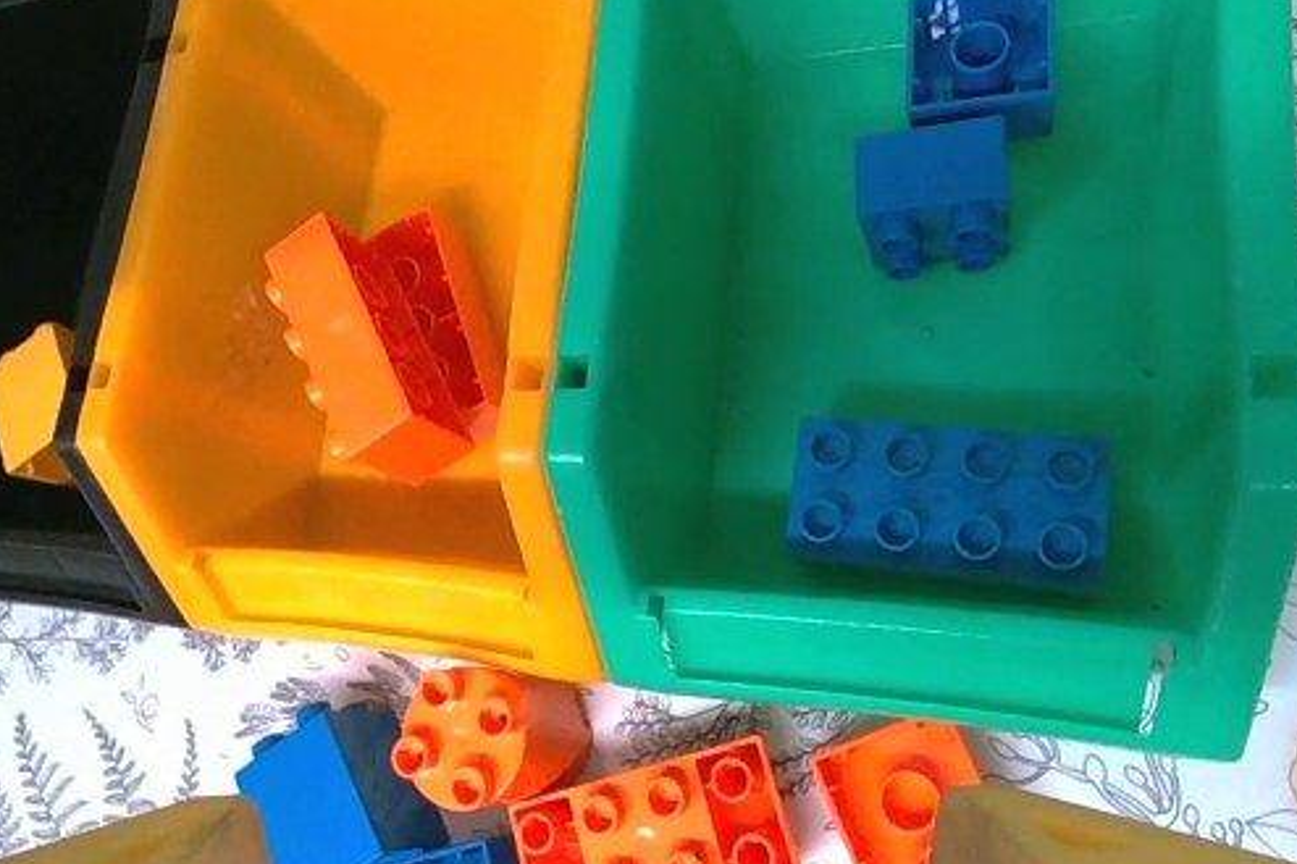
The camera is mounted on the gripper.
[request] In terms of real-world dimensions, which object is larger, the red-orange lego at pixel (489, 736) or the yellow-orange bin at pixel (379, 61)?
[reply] yellow-orange bin
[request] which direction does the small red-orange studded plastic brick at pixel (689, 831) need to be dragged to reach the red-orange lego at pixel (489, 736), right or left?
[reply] left
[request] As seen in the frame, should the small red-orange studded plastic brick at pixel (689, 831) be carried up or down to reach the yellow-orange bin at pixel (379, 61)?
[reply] up
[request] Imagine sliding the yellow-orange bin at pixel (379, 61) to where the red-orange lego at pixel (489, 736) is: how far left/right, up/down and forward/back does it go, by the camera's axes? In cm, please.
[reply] right 3.9, down 17.4 and back 7.4
